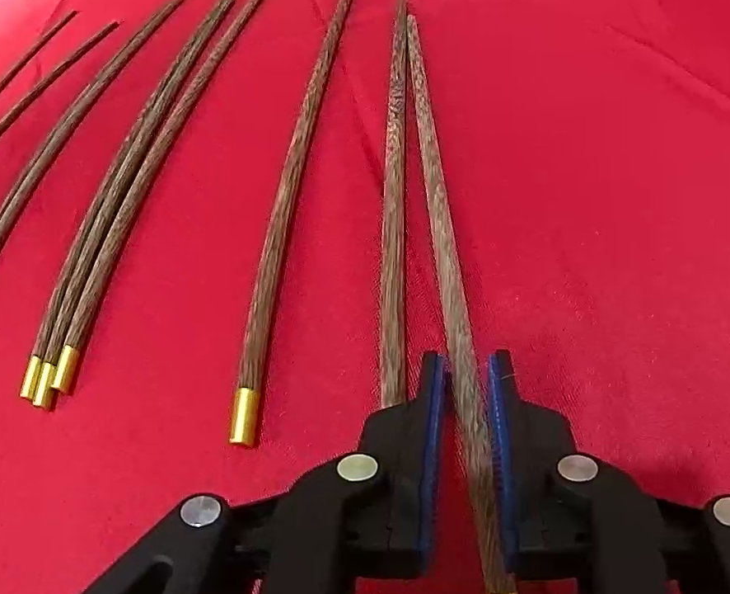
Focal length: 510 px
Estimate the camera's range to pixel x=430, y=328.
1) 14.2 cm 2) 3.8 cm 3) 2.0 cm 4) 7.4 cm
1) 14.2 cm

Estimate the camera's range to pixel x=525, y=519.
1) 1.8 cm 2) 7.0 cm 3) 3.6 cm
2) 7.0 cm

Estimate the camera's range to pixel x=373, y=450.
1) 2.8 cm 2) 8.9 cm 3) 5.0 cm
2) 8.9 cm

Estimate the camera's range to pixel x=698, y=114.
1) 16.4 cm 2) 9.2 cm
1) 16.4 cm

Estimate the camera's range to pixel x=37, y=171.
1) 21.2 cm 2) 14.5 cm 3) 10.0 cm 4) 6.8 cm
1) 21.2 cm

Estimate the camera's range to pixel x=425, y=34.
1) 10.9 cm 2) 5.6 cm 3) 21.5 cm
3) 21.5 cm

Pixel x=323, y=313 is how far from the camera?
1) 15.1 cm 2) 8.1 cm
1) 15.1 cm

